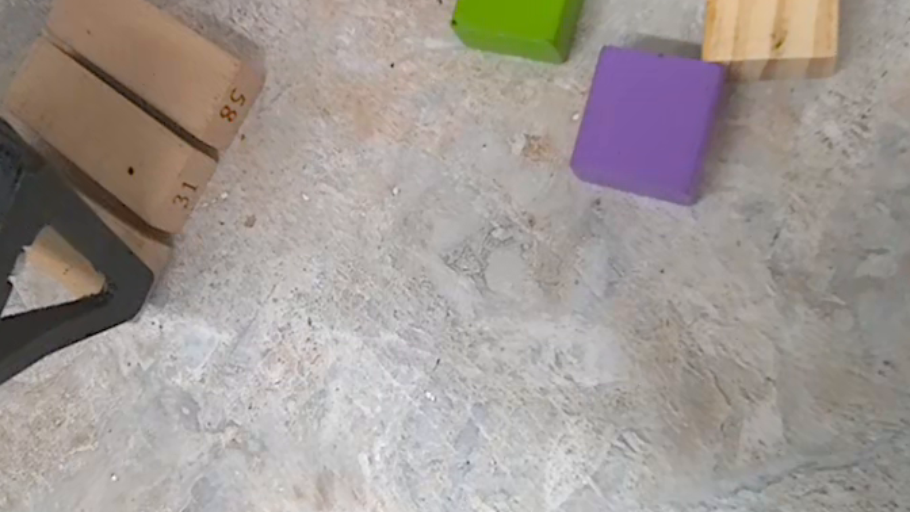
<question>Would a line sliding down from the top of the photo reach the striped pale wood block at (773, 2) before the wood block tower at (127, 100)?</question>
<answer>Yes</answer>
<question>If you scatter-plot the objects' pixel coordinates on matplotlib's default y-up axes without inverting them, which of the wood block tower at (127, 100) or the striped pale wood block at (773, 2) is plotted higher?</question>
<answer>The wood block tower</answer>
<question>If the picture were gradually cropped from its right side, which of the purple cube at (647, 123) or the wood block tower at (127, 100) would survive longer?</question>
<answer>The wood block tower</answer>
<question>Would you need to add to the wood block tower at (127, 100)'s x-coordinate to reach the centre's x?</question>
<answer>Yes</answer>
